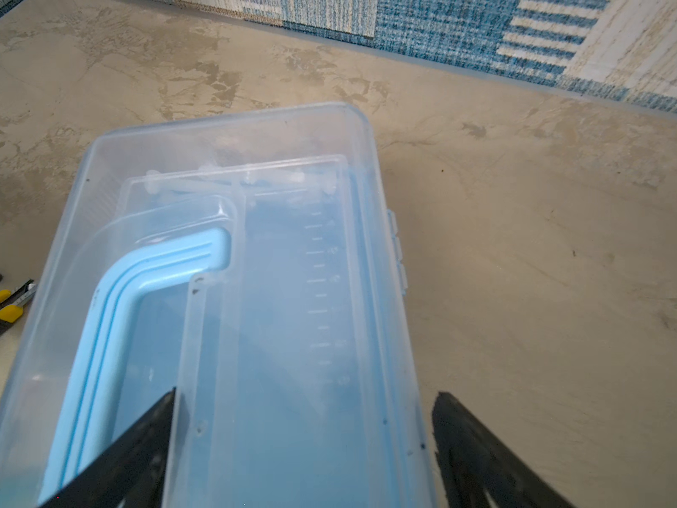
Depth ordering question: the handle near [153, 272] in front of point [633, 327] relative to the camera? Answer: yes
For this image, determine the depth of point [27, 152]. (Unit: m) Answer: 0.29 metres
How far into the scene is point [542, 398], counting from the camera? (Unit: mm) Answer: 202 millimetres
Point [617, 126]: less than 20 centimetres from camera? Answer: no
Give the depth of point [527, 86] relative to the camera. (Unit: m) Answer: 0.32 metres
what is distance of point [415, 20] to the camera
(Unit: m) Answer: 0.33 metres
